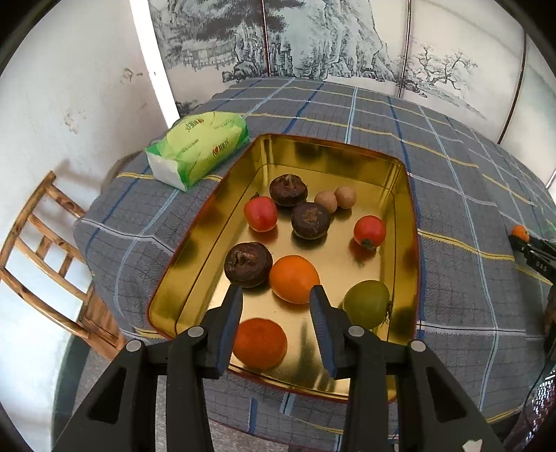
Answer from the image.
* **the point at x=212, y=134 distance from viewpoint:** 25.2 centimeters
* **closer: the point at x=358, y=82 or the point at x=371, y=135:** the point at x=371, y=135
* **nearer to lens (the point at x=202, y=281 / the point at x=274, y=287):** the point at x=274, y=287
